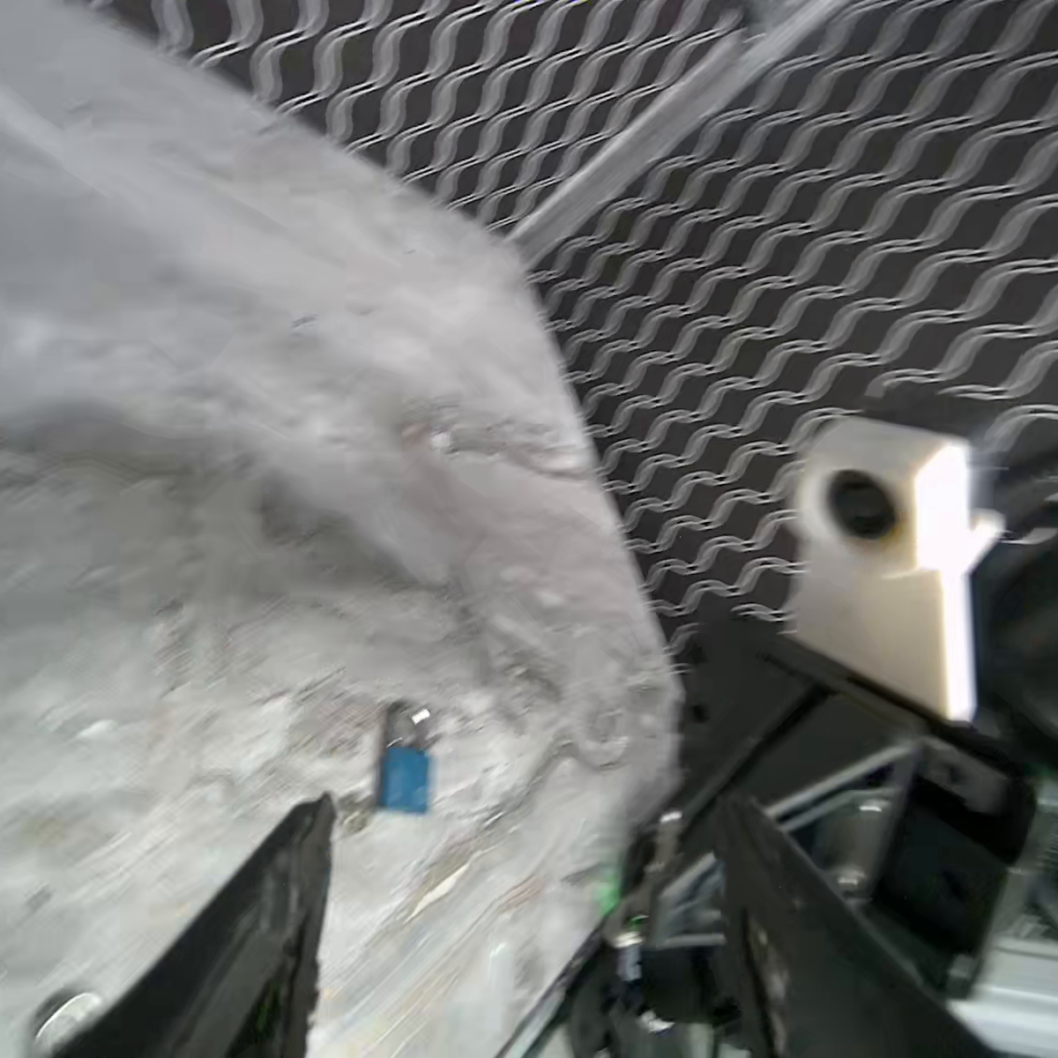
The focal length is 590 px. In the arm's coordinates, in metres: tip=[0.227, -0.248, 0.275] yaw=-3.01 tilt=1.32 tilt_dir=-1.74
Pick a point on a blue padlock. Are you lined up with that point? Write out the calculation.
Blue padlock: pixel (405, 765)
Spot straight below the gripper: (3, 966)
Offset right in the picture ~ 0.161 m
Offset up in the picture ~ 0.102 m
Picture right, in the arm's axes = (cos(yaw), sin(yaw)) = (cos(-3.01), sin(-3.01)) = (-0.991, -0.131)
Picture up, in the arm's axes = (-sin(yaw), cos(yaw)) = (0.131, -0.991)
Move = offset right * picture right + offset up * picture up = 0.161 * (-0.991, -0.131) + 0.102 * (0.131, -0.991) = (-0.146, -0.122) m
Goal = tip + move = (0.227, -0.248) + (-0.146, -0.122) = (0.081, -0.370) m
Length of the move = sqrt((-0.146)**2 + (-0.122)**2) = 0.190 m
Lined up (within 0.02 m)? 0.190 >= 0.02, so no
